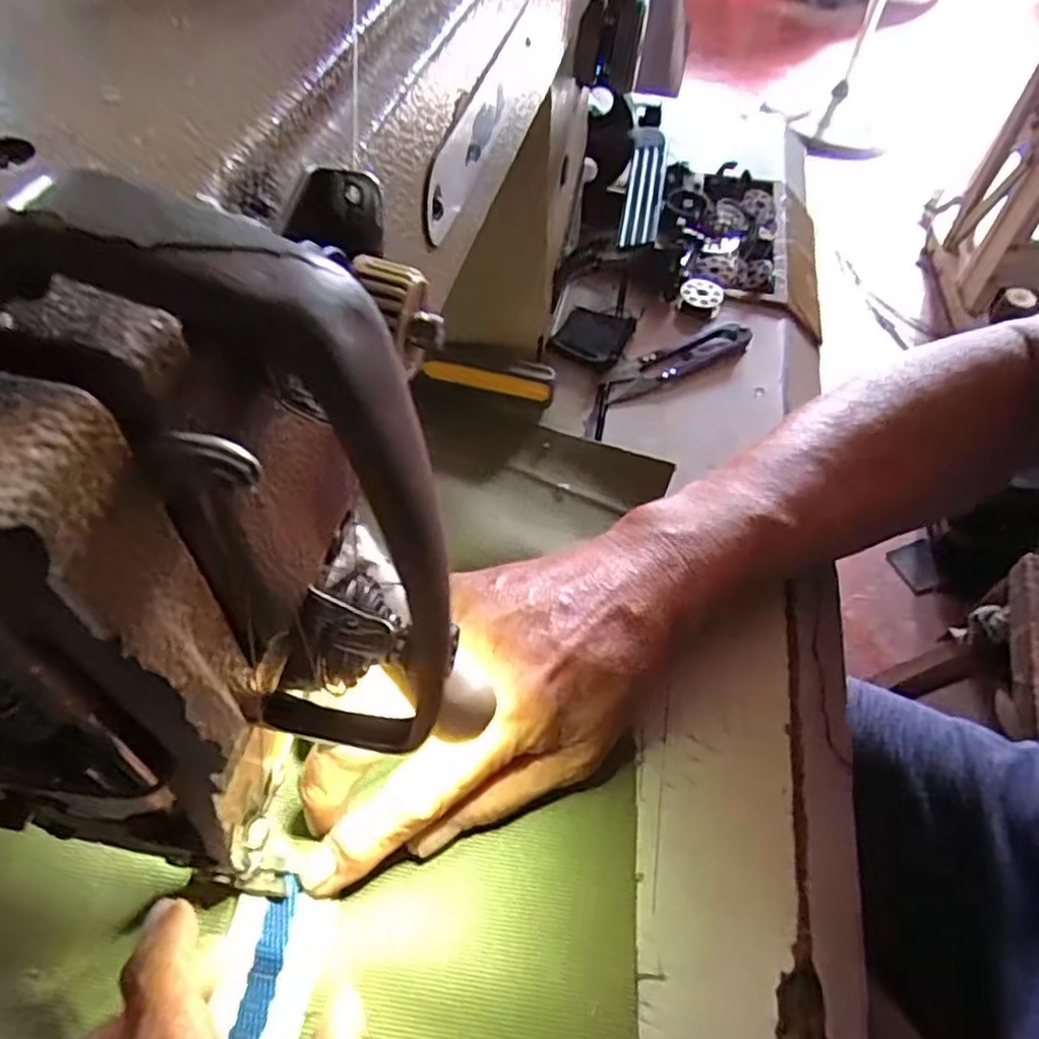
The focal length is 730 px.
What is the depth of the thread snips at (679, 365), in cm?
39.9
